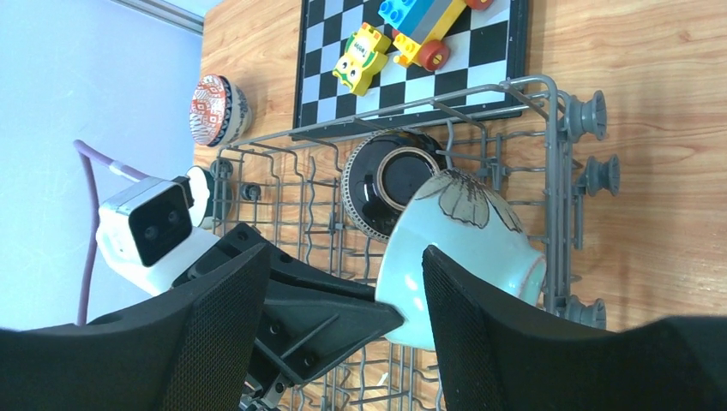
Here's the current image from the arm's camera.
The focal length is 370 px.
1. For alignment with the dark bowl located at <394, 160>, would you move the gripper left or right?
right
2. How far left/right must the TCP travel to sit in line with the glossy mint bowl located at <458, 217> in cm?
5.8 right
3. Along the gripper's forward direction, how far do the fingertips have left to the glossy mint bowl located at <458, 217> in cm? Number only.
4.0
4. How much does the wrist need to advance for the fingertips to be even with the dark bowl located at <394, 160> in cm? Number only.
14.0
